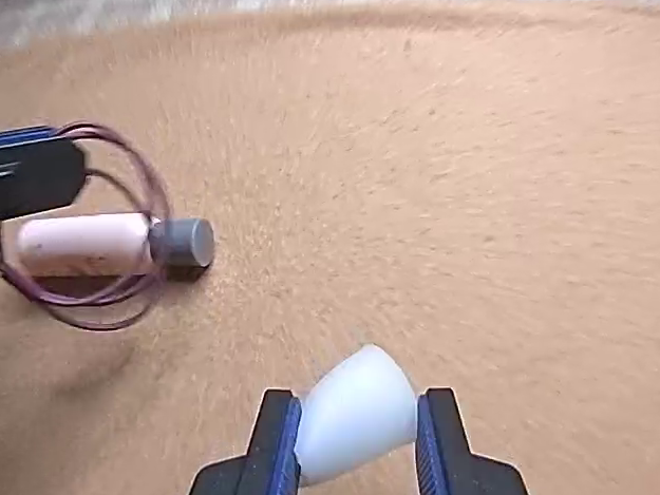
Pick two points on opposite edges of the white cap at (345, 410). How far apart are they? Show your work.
Actual size ≈ 2.0 cm
Edges: (328, 372), (369, 461)
Size in the image = sqrt((369 - 328)^2 + (461 - 372)^2) = 98 px
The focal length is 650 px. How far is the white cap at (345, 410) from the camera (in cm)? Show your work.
Distance = focal length * actual size / size in the image = 650 * 2.0 / 98 = 13.3 cm
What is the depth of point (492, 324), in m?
0.17
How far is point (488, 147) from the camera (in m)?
0.20
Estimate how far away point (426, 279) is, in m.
0.19
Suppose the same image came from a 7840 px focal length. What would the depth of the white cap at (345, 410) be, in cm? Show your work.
Distance = focal length * actual size / size in the image = 7840 * 2.0 / 98 = 160.0 cm
